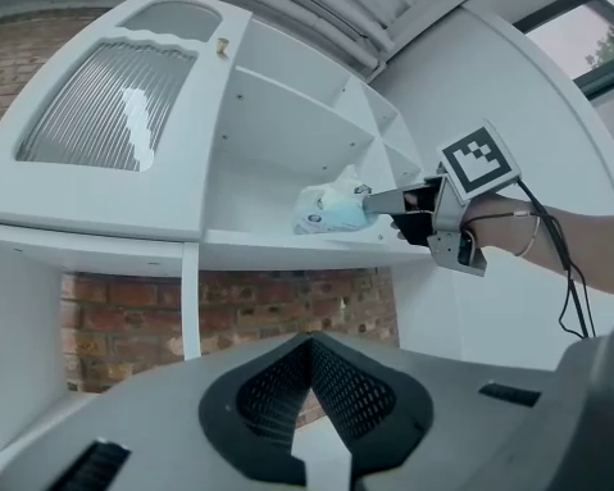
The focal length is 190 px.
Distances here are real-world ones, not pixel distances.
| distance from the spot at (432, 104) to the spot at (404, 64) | 462mm |
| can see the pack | yes |
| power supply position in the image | not found |
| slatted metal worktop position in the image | not visible |
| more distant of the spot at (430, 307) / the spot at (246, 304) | the spot at (430, 307) |
